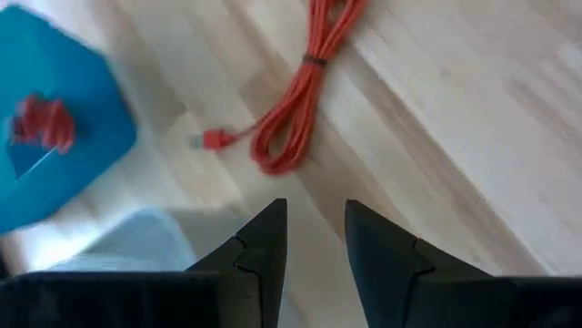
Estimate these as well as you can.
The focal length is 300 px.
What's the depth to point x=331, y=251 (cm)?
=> 21.0 cm.
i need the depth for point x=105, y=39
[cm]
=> 28.7 cm.
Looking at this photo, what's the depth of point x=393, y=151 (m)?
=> 0.197 m.
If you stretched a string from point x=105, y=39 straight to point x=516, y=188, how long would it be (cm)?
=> 36.5 cm.
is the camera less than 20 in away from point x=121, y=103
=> Yes.
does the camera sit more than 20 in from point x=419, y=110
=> No.
